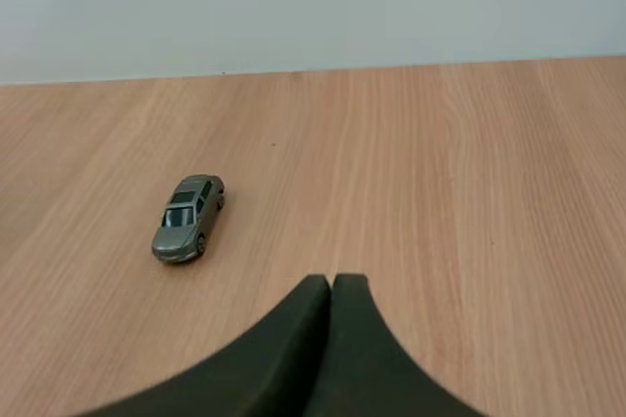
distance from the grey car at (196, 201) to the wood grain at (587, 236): 22.6cm
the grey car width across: 2.9cm
